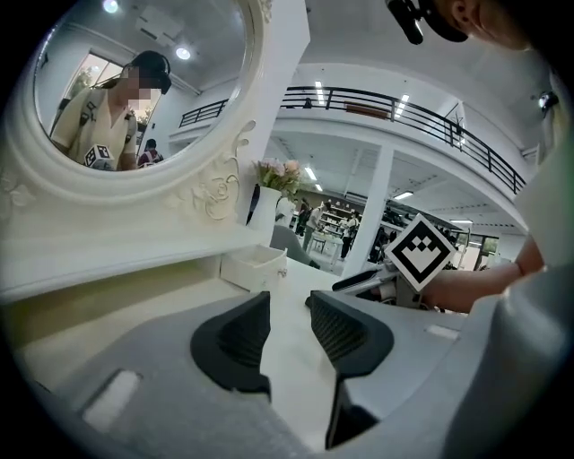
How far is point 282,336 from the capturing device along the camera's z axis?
0.593 feet

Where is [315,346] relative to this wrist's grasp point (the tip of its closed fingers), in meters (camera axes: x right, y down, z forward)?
(0.034, 0.139, 0.063)

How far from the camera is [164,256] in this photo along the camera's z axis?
145 millimetres

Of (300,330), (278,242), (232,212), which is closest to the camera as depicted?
(300,330)

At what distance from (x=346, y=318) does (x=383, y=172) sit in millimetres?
2383

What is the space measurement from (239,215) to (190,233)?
220mm

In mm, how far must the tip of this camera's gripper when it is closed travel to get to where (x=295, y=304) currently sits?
197

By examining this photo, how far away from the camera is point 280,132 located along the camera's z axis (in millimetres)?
2375

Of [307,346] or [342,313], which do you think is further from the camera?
[307,346]

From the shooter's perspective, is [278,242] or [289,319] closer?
[289,319]

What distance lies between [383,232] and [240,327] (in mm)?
2616

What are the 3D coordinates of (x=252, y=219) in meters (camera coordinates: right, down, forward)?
(-0.129, -0.026, 0.465)

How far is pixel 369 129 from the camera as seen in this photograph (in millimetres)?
1745

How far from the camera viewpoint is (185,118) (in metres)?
3.12

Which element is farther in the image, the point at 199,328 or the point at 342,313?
the point at 342,313

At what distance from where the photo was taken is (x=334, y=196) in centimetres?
426.9

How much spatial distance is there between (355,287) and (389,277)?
2.21 inches

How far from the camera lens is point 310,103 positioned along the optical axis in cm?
221.0

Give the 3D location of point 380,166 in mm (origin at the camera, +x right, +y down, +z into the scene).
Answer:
(1419, -940, 1771)

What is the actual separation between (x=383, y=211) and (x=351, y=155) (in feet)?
4.99

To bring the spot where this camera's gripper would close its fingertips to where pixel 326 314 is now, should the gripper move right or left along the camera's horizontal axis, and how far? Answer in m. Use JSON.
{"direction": "right", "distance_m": 0.020}

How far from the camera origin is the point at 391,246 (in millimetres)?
137

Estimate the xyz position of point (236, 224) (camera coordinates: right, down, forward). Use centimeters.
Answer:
(-17.6, -0.7, 43.5)

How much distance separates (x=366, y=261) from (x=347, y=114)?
2.49 meters

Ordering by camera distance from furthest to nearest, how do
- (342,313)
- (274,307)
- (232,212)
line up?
(232,212) → (274,307) → (342,313)

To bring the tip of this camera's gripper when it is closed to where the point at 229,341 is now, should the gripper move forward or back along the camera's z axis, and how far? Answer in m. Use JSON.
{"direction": "back", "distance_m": 0.052}

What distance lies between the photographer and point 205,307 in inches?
2.84
